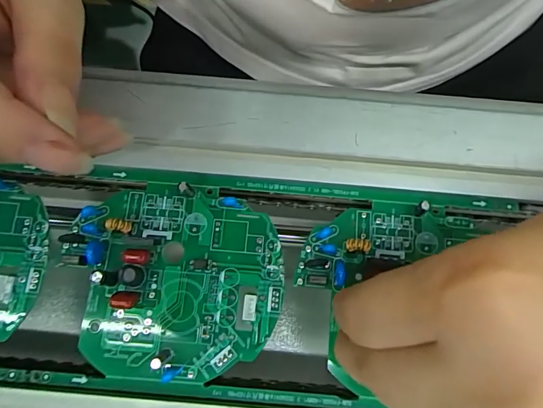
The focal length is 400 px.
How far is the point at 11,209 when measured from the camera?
18.3 centimetres

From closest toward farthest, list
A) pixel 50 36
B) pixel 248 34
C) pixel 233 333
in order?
pixel 50 36 → pixel 233 333 → pixel 248 34

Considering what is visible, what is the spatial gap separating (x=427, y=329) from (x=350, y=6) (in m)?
0.203

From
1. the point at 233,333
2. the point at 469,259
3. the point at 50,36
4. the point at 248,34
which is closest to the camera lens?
the point at 469,259

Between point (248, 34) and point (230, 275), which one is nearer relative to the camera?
point (230, 275)

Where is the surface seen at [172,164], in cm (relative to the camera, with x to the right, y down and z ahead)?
(-4.4, -1.8, 17.8)

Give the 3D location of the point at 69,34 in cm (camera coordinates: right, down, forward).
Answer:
(-6.6, -5.5, 13.0)

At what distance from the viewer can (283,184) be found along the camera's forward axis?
18.9 centimetres

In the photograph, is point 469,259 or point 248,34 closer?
point 469,259

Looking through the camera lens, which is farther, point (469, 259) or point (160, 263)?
point (160, 263)

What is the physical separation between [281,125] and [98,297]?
111 millimetres

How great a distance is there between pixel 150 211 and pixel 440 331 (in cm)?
13.5

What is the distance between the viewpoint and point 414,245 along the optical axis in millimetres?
183

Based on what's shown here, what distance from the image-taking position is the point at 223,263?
0.179 m

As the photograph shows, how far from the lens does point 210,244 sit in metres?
0.182

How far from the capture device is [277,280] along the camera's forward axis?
17.8 centimetres

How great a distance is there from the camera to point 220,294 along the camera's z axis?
176 millimetres

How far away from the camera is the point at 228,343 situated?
17.1cm

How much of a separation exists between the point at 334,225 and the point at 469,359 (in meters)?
0.103

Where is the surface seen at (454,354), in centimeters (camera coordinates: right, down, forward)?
(4.0, 3.3, 8.9)

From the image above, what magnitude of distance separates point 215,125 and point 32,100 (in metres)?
0.084

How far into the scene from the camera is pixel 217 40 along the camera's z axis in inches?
14.03

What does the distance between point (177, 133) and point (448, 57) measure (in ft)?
0.771
